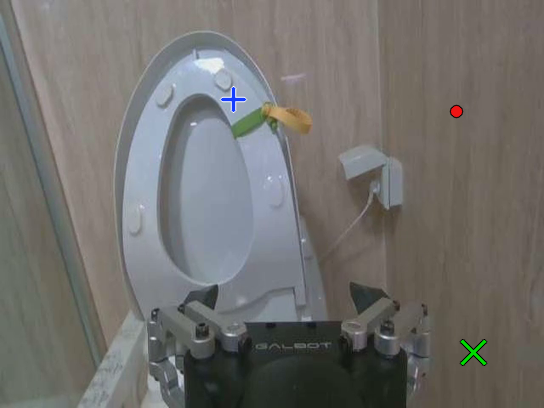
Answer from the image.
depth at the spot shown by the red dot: 0.490 m.
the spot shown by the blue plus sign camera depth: 0.565 m.
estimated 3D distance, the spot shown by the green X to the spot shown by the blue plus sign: 0.589 m.
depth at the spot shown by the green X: 0.509 m.
